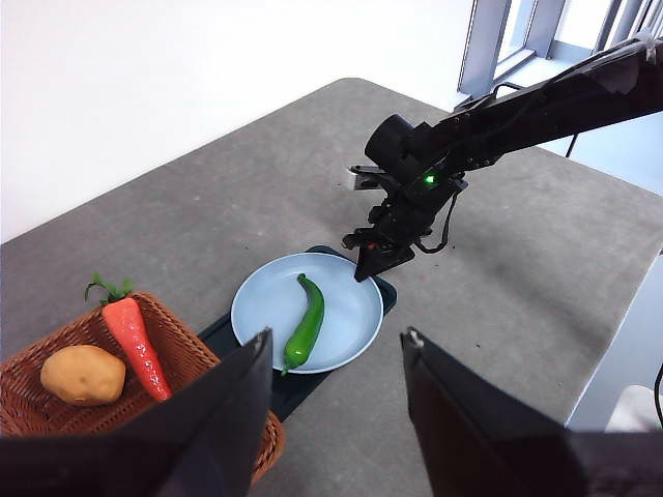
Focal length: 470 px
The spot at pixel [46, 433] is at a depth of 0.496 m.
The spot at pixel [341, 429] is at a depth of 0.531 m.
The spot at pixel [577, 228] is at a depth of 0.783 m.
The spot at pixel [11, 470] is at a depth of 0.052 m.
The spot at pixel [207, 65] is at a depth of 0.869 m.
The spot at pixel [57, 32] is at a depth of 0.656 m.
